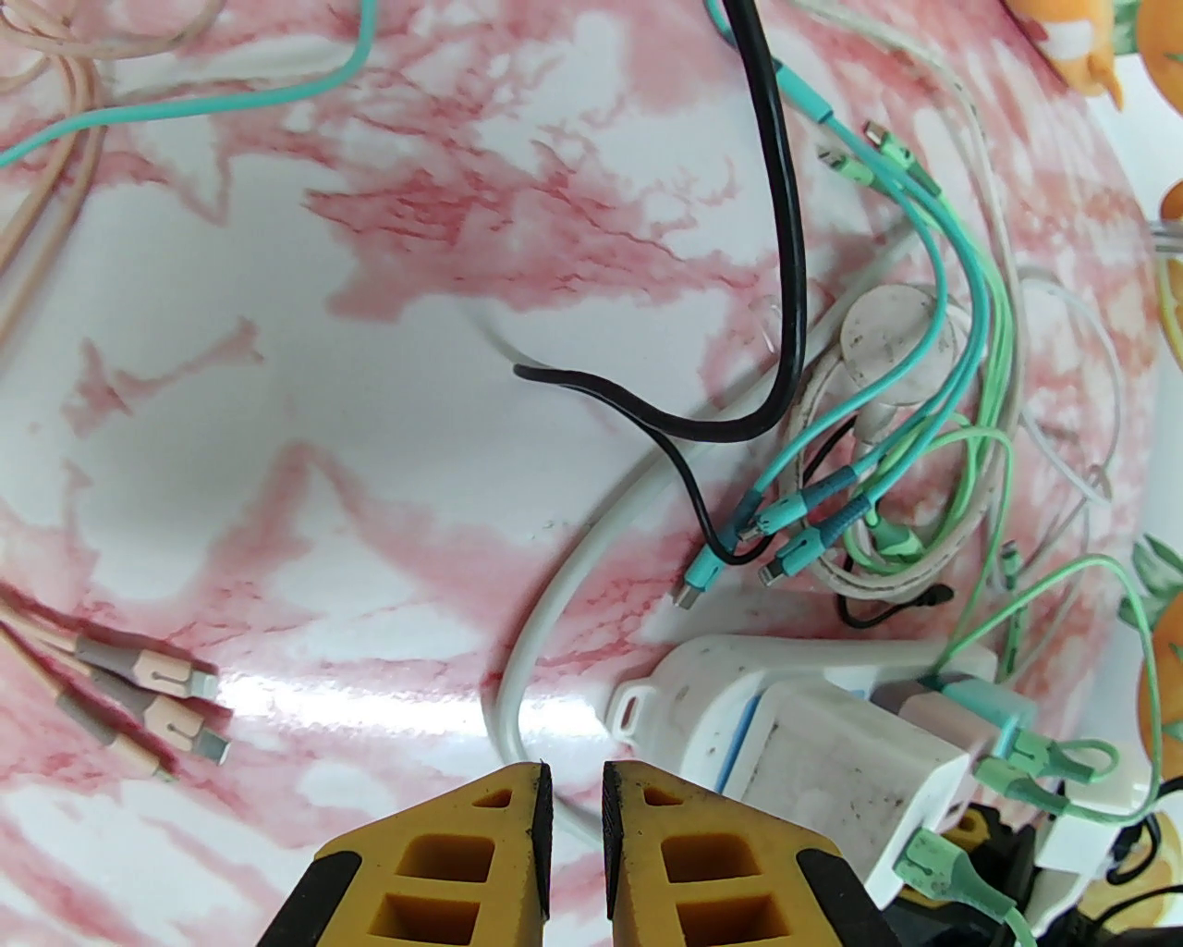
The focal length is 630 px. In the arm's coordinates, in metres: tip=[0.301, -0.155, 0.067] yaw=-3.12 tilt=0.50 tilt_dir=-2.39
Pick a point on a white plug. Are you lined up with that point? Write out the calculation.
White plug: at (832, 767)
Spot straight below the gripper: (443, 627)
Gap right in the image ≈ 0.077 m
Gap up in the image ≈ -0.031 m
Image right, in the arm's axes = (cos(yaw), sin(yaw)) = (cos(-3.12), sin(-3.12)) = (-1.000, -0.022)
Image up, in the arm's axes = (-sin(yaw), cos(yaw)) = (0.022, -1.000)
Move = gap right * image right + gap up * image up = 0.077 * (-1.000, -0.022) + (-0.031) * (0.022, -1.000) = (-0.078, 0.029) m
Target = tip + move = (0.301, -0.155) + (-0.078, 0.029) = (0.223, -0.126) m
Length of the move = sqrt((-0.078)^2 + 0.029^2) = 0.083 m
Lined up (within 0.02 m)? 0.083 >= 0.02, so no
